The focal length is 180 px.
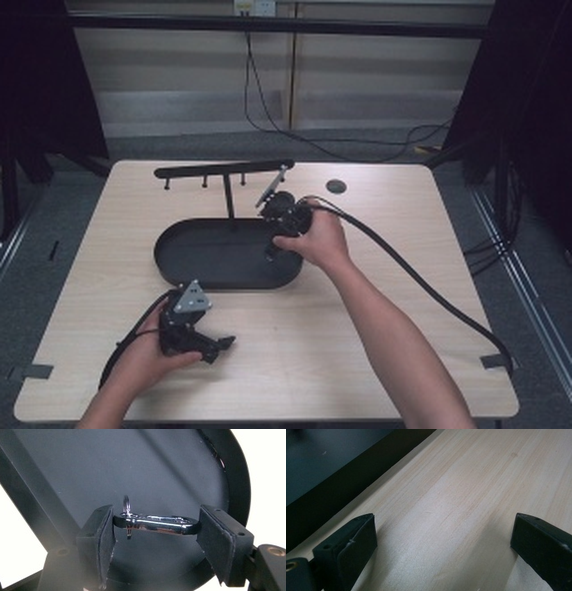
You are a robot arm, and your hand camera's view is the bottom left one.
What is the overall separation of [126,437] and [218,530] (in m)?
0.113

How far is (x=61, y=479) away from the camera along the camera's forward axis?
15.2 centimetres

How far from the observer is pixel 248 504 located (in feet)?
0.414

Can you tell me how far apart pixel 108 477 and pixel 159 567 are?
0.088m

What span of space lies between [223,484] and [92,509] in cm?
11.5

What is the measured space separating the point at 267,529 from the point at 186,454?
0.099 m

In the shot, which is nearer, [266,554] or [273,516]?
[266,554]

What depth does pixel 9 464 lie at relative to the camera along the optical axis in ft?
0.491

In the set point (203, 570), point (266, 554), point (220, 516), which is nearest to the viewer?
point (266, 554)

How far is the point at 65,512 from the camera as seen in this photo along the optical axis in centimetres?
15.2

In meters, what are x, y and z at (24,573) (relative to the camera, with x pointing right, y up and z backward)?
(-0.100, -0.053, -0.151)

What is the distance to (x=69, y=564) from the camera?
0.060 meters

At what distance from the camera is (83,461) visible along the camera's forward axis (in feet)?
0.498

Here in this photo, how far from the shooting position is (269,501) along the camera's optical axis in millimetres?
162

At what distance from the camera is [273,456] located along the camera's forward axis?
6.42 inches

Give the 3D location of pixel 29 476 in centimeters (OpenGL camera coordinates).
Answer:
(-9.7, 2.8, -15.1)

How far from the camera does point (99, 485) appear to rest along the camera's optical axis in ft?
0.502

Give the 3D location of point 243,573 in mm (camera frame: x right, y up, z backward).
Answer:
(40, -25, -73)

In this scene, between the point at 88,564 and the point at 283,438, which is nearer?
the point at 88,564

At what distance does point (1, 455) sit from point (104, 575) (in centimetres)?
14.5

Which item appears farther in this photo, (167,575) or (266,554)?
(167,575)

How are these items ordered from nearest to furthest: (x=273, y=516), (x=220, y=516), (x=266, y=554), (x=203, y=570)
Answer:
1. (x=266, y=554)
2. (x=220, y=516)
3. (x=203, y=570)
4. (x=273, y=516)

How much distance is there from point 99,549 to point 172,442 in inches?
4.71
